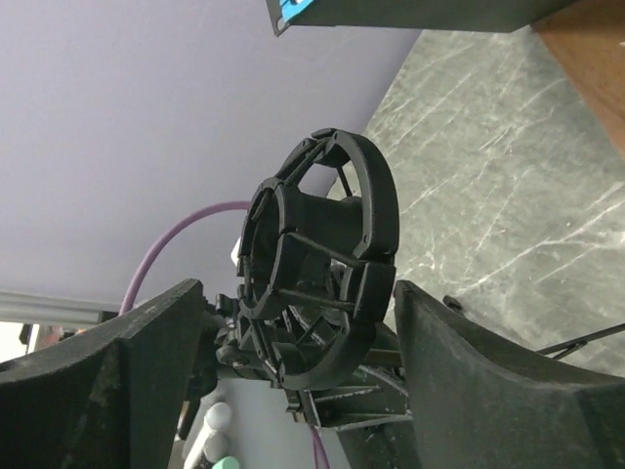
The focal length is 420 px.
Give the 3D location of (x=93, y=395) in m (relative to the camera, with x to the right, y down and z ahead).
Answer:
(-0.038, 0.028, 0.073)

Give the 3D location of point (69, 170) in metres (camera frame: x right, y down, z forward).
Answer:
(-0.339, -0.089, 0.588)

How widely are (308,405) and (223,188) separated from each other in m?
0.448

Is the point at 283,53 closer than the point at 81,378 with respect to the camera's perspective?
No

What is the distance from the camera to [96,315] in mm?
734

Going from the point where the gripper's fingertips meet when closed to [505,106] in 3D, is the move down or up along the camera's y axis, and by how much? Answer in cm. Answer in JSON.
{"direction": "up", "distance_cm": 15.3}

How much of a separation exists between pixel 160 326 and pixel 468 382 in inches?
2.81

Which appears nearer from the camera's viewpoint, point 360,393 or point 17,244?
point 360,393

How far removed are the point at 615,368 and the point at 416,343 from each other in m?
0.298

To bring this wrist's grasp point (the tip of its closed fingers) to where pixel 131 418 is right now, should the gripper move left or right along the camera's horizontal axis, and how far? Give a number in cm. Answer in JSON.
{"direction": "left", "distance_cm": 3.2}

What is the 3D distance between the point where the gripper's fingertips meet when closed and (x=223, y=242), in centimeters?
61.8

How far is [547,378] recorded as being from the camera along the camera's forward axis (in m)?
0.062

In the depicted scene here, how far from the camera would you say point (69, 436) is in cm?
6.6

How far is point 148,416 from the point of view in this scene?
0.318ft

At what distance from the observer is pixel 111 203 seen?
2.089 feet

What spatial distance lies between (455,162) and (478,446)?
0.460 meters

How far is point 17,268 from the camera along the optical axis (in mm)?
652

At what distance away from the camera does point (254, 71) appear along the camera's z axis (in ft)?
1.938

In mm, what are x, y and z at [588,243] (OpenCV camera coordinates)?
(231, 8, 351)

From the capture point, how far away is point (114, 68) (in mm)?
531

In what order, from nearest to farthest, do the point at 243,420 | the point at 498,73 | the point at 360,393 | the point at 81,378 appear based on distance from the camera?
the point at 81,378 < the point at 360,393 < the point at 498,73 < the point at 243,420

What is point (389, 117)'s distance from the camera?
24.15 inches

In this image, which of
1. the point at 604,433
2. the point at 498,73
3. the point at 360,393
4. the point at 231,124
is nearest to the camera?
the point at 604,433

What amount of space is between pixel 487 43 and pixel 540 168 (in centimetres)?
18.0

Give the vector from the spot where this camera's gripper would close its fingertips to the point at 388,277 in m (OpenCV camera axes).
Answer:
(0.035, -0.002, 0.015)

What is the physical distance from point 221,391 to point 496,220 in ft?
2.170

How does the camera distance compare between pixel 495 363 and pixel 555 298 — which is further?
pixel 555 298
